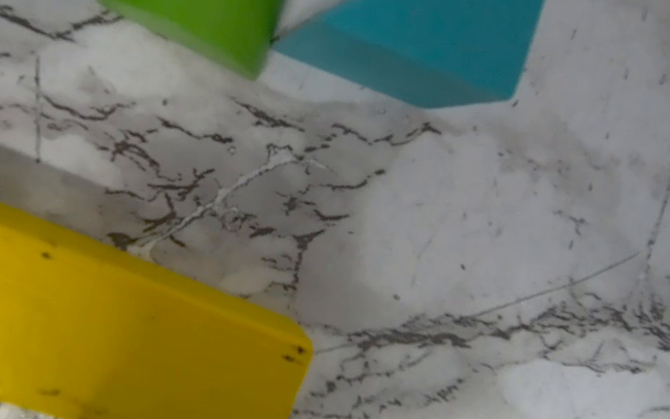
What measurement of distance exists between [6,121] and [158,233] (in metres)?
0.036

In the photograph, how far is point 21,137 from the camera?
8.7cm

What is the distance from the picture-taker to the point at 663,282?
155 millimetres

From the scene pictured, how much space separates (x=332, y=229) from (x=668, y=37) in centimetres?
10.6

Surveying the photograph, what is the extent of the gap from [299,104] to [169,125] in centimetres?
2.9

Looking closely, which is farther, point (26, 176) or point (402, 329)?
point (402, 329)

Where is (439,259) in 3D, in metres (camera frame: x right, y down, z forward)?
(0.025, 0.011, 0.127)

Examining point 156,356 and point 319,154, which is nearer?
point 156,356

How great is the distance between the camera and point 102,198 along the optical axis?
94 millimetres

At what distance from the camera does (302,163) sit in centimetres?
10.9

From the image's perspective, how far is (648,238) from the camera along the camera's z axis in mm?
151

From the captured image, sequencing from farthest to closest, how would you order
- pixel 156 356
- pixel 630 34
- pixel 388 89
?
1. pixel 630 34
2. pixel 388 89
3. pixel 156 356

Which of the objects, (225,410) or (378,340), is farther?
(378,340)

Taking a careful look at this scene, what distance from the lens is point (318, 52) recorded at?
95mm

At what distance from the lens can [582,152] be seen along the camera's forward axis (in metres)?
0.139

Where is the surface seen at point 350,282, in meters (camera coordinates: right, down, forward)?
(0.003, 0.016, 0.118)

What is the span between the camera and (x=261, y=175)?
10.6cm

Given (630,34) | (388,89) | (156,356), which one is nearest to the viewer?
(156,356)

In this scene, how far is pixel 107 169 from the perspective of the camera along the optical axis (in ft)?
0.307

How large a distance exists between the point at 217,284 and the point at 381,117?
52 mm

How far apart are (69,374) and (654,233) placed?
0.507ft

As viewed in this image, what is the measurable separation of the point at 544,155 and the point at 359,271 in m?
0.057

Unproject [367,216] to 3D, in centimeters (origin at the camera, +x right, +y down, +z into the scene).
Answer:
(0.7, 0.1, 11.8)
